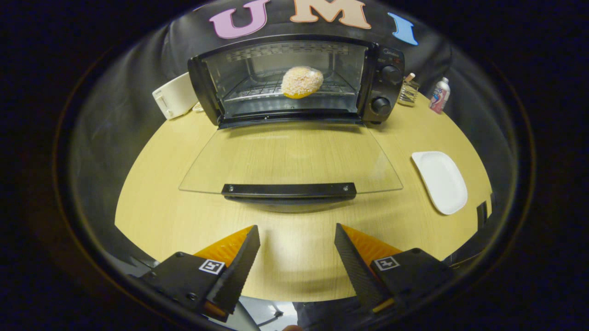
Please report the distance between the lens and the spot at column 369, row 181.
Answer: 17.6 centimeters
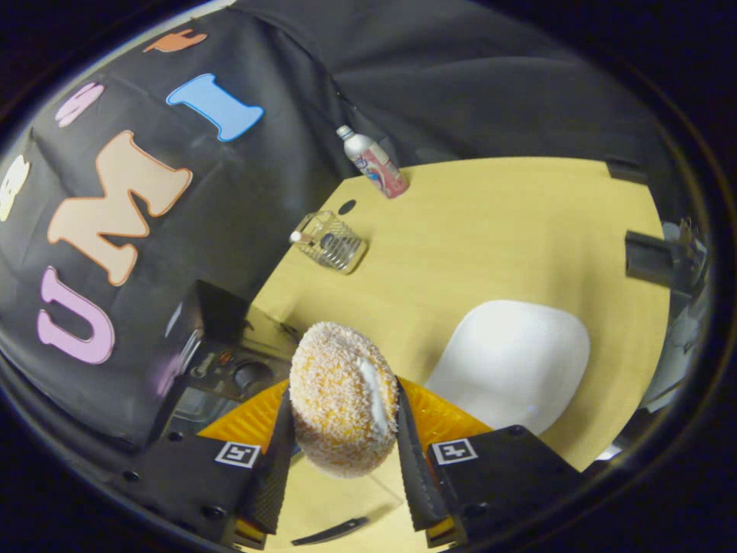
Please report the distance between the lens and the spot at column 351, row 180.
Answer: 76.5 centimeters
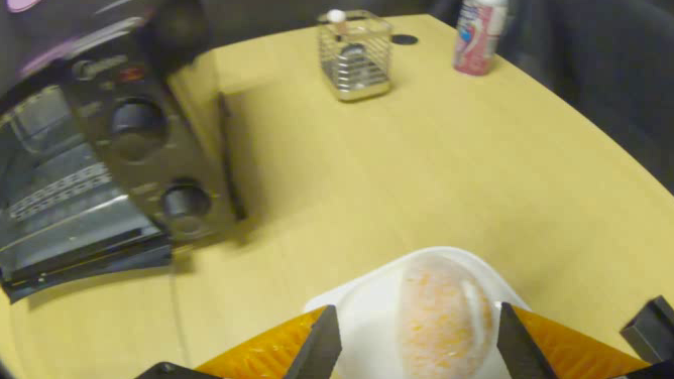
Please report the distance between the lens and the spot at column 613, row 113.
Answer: 57.5 centimeters
